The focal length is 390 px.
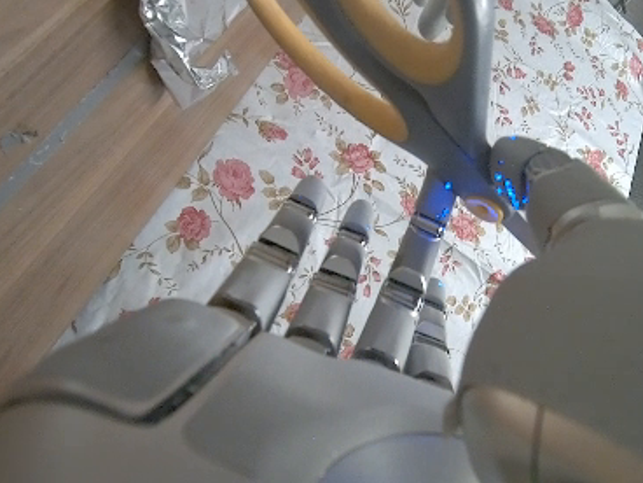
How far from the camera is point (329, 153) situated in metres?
0.703

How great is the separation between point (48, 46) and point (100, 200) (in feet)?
0.607

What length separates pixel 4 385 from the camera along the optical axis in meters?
0.485

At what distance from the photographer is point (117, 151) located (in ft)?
1.431

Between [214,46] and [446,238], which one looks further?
[446,238]

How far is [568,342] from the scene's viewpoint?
0.045 meters

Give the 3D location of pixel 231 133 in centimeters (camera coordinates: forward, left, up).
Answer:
(67.6, 13.2, 15.5)

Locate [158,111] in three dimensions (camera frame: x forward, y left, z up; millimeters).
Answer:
(469, 163, 125)

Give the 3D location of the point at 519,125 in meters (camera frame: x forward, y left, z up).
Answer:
(0.818, -0.448, 0.244)

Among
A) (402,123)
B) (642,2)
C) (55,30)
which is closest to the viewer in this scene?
(402,123)

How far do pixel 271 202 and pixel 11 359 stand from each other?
1.139 ft

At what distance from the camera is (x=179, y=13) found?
34.8cm

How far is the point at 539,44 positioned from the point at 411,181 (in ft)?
1.707

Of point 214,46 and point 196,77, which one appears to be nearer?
point 196,77

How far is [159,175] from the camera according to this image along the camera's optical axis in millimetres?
564

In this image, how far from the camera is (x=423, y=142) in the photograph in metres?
0.130

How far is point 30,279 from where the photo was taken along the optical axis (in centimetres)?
42.0

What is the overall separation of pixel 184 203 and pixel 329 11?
561 millimetres

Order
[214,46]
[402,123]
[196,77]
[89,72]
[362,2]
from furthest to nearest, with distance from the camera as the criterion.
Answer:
[214,46] > [196,77] > [89,72] > [402,123] > [362,2]

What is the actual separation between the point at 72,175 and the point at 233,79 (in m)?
0.290

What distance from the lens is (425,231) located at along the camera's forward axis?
5.75 inches

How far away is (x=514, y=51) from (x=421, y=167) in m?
0.404

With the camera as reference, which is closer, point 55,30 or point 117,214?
point 55,30
